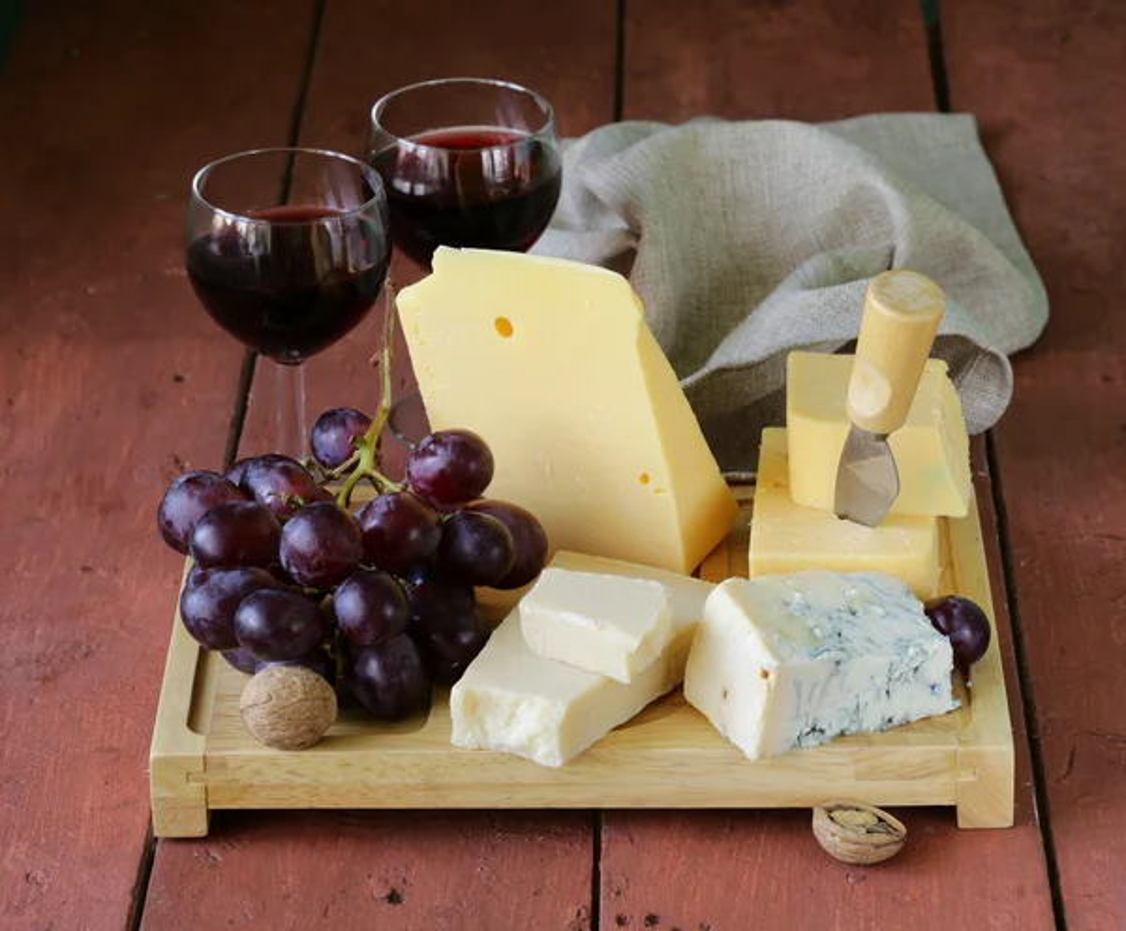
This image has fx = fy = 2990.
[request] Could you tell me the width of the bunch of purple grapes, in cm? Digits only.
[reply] 13.8
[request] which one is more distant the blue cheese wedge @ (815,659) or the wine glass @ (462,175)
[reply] wine glass
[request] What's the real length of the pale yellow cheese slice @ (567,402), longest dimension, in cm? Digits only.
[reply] 15.3
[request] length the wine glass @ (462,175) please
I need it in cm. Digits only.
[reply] 15.3
